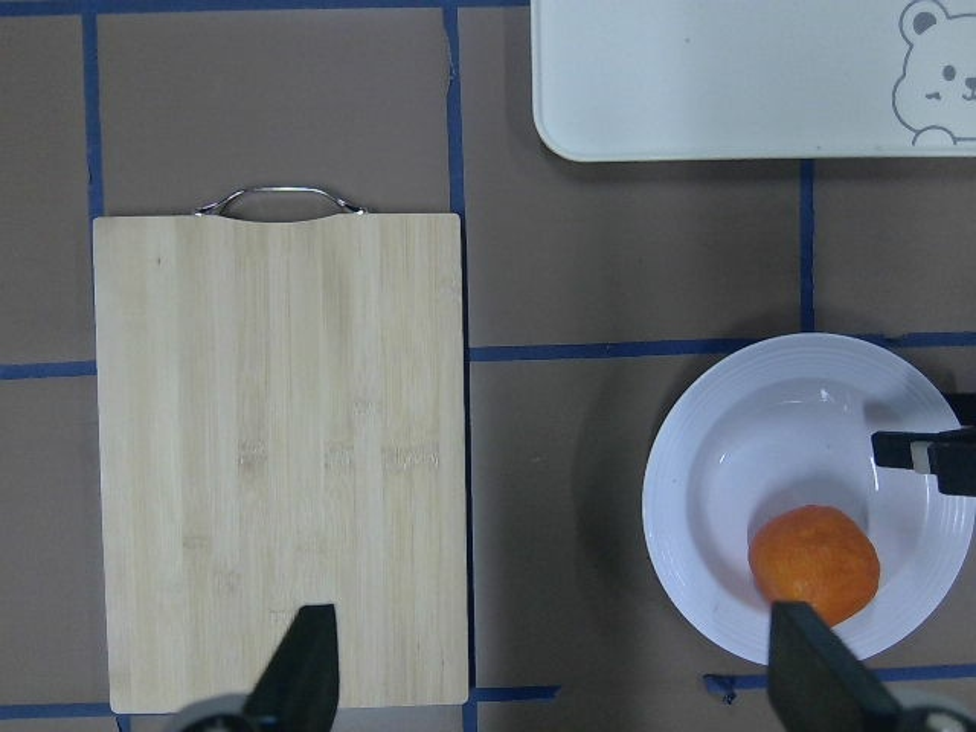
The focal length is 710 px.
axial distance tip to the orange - 0.26 meters
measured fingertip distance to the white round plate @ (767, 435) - 0.37 meters
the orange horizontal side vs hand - right
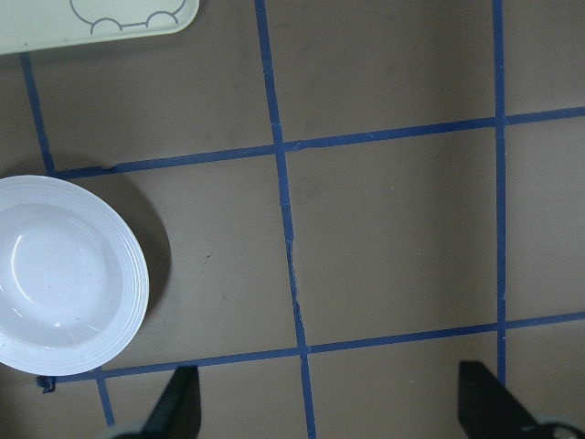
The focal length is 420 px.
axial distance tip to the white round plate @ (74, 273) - 0.31 meters
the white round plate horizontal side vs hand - left
